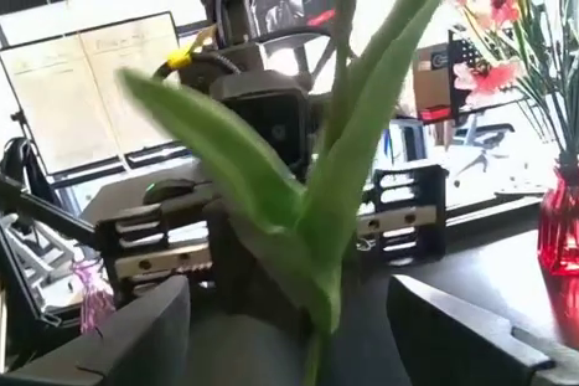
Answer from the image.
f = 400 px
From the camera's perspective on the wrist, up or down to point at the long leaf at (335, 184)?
up
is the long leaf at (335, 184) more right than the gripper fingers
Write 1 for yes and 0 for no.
1
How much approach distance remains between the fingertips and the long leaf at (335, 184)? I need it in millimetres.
29 mm
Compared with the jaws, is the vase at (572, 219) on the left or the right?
right
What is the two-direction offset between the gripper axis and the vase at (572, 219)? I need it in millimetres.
294 mm right, 75 mm down
